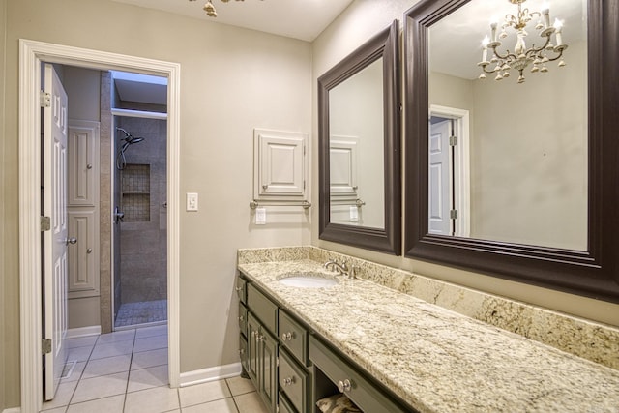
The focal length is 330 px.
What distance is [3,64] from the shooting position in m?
1.78

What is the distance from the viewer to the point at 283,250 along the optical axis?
2.41m

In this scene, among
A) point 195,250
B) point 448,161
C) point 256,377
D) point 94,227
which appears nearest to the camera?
point 448,161

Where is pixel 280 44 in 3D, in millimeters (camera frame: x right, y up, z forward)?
(-211, 1204, 2426)

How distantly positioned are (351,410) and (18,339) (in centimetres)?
191

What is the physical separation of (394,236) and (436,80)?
73 centimetres

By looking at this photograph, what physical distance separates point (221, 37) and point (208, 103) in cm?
48

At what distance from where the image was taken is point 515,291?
1091 millimetres

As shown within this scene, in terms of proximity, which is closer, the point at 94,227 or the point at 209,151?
the point at 209,151

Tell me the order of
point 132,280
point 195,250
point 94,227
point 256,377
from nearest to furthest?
point 256,377 → point 195,250 → point 94,227 → point 132,280

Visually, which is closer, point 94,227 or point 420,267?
point 420,267

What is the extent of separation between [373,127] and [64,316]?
101 inches

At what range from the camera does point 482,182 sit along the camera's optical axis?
1218mm

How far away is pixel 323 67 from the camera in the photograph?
2.35 metres

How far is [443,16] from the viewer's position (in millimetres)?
1341

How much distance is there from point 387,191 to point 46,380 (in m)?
2.29

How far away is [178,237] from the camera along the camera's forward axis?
7.04 ft

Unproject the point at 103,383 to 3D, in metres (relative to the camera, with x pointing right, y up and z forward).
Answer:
(-1.37, -1.18, 2.18)

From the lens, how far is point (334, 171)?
2.18 metres

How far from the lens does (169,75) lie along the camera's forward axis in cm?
213

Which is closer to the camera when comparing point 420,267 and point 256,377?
point 420,267

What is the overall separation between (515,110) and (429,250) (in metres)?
0.62

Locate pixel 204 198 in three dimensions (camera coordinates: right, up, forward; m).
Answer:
(-0.71, 0.05, 2.22)
